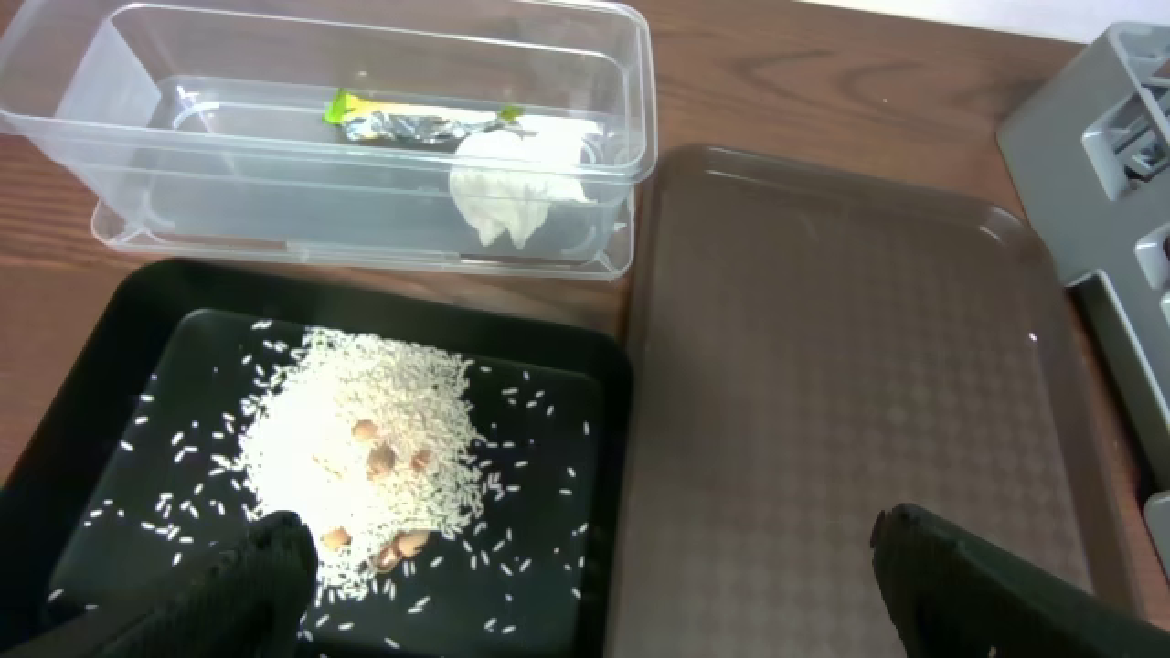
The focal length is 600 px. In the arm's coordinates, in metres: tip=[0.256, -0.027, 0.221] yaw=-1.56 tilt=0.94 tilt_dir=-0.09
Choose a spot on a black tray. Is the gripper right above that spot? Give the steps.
Black tray: at (172, 339)
Going straight down, the gripper lands at: (519, 603)
Offset right in the image ≈ -0.206 m
Offset up in the image ≈ 0.132 m
Image right, in the arm's axes = (cos(yaw), sin(yaw)) = (cos(-1.56), sin(-1.56)) = (0.011, -1.000)
Image up, in the arm's axes = (-sin(yaw), cos(yaw)) = (1.000, 0.011)
Move = offset right × image right + offset up × image up = -0.206 × (0.011, -1.000) + 0.132 × (1.000, 0.011) = (0.130, 0.207) m
Goal = tip + move = (0.256, -0.027) + (0.130, 0.207) = (0.386, 0.180) m
Distance to move = √(0.130² + 0.207²) = 0.244 m
Lined up (within 0.02 m)? 0.244 ≥ 0.02, so no
